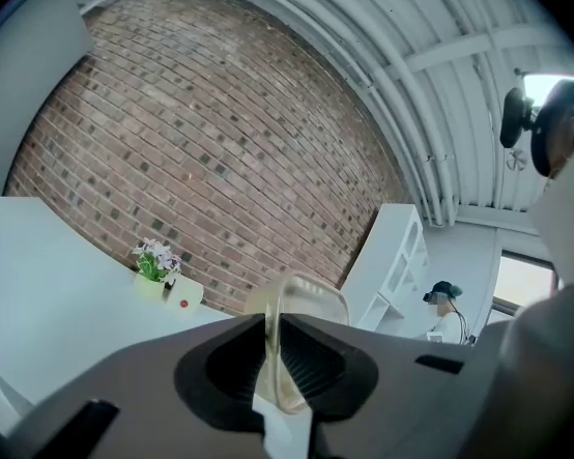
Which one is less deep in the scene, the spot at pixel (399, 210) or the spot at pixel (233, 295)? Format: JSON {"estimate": "spot at pixel (233, 295)"}
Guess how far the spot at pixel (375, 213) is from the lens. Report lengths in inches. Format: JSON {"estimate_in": 48.3}
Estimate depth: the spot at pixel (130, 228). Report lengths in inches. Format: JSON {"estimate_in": 18.7}
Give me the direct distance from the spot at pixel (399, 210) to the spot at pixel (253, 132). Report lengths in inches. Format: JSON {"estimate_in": 42.6}
